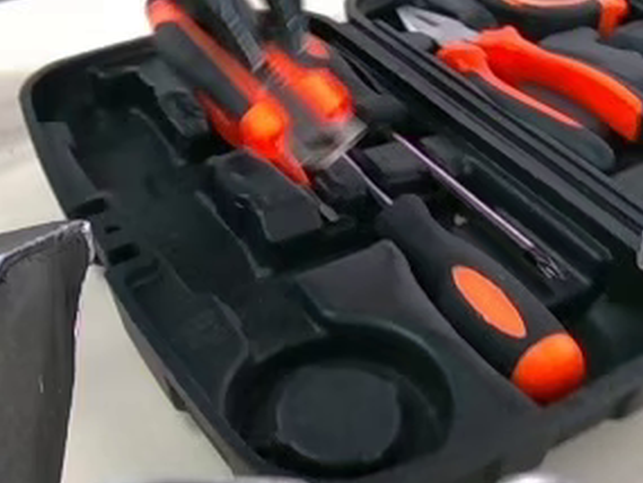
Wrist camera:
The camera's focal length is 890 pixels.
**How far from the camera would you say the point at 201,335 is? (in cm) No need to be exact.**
25 cm

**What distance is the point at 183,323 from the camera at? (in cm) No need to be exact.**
25 cm

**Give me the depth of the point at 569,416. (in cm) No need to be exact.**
22 cm

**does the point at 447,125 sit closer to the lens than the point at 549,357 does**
no

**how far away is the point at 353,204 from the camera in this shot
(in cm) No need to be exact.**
30 cm

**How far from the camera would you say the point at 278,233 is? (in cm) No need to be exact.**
29 cm

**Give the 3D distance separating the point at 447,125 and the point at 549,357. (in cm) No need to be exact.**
12 cm

